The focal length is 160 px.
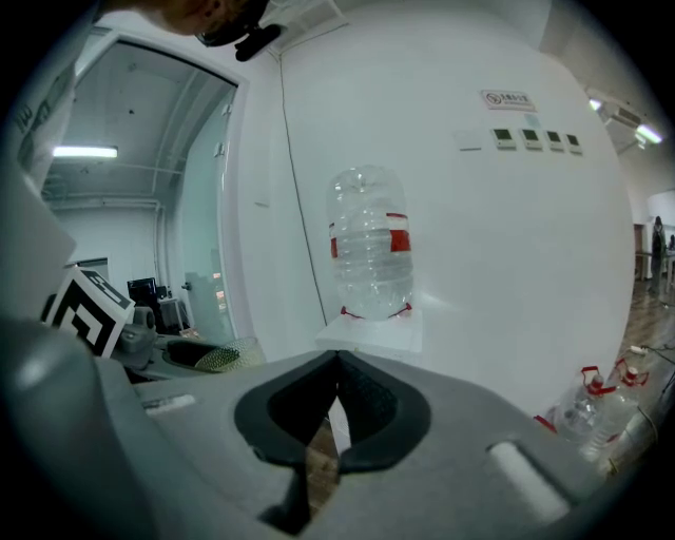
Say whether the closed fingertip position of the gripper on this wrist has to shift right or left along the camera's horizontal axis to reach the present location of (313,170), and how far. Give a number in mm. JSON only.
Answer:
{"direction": "left", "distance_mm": 112}

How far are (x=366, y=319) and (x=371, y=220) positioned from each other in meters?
0.288

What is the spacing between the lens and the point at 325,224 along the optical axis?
2.348 feet

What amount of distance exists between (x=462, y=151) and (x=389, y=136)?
0.298 metres

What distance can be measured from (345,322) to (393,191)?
42.3cm

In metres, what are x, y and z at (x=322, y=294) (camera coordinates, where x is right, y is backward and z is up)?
(-0.074, -0.764, -0.119)

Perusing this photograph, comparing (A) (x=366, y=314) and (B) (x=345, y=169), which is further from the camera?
(B) (x=345, y=169)

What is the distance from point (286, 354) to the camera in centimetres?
89.9

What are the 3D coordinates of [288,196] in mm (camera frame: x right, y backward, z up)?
(-268, -801, 404)

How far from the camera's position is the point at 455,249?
48.9cm

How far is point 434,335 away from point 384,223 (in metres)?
0.490

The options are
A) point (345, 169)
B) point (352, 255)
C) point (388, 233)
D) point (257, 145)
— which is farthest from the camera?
point (257, 145)

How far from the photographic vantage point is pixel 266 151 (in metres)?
0.821

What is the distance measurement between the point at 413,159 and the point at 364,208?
37.1cm

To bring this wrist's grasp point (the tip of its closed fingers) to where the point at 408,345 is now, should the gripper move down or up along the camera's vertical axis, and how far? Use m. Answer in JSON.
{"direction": "down", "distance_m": 0.128}

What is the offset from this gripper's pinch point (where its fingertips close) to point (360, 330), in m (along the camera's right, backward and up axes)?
(0.072, -0.331, -0.120)

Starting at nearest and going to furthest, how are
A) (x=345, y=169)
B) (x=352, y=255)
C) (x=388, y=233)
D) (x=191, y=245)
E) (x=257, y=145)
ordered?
1. (x=388, y=233)
2. (x=352, y=255)
3. (x=345, y=169)
4. (x=257, y=145)
5. (x=191, y=245)

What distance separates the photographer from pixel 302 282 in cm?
81.6

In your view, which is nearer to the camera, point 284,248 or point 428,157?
point 428,157

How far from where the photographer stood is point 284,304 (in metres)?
0.901

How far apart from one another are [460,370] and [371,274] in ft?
1.937

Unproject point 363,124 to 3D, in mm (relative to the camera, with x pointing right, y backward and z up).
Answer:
(119, -573, 668)

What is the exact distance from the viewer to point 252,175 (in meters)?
0.765

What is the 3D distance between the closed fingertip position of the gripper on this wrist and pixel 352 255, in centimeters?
32.7

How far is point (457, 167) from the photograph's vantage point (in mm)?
441

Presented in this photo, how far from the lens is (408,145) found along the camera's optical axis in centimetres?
50.7

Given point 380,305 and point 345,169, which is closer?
point 380,305
